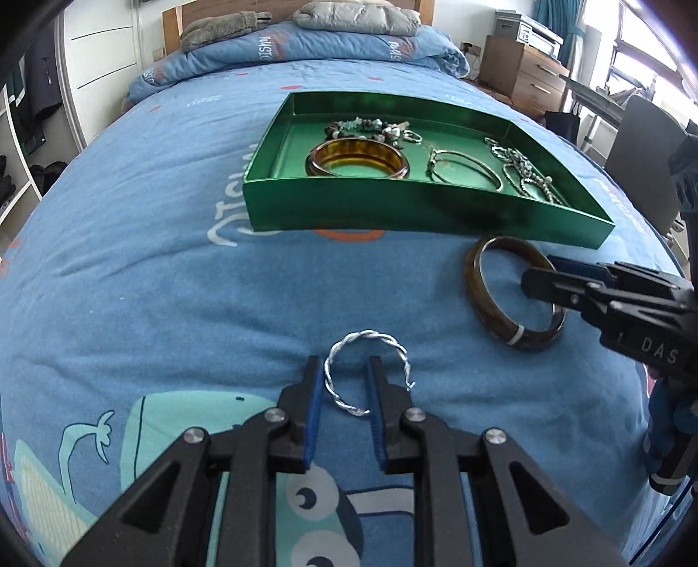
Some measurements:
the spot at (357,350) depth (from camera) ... 116 mm.
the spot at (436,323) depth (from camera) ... 123 mm.
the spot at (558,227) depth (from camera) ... 150 mm.
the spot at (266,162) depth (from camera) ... 163 mm.
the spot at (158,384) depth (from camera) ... 99 mm.
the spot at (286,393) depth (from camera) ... 90 mm.
